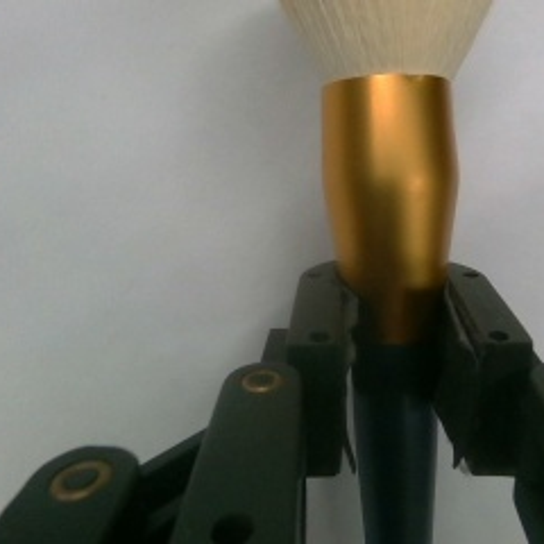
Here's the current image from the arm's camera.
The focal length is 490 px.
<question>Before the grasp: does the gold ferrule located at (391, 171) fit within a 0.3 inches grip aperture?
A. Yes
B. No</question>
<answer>B. No</answer>
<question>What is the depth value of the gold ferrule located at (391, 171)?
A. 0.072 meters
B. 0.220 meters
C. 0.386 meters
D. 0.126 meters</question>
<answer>A. 0.072 meters</answer>
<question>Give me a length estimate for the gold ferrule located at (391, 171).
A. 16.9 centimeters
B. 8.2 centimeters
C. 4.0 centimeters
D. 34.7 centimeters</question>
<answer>C. 4.0 centimeters</answer>
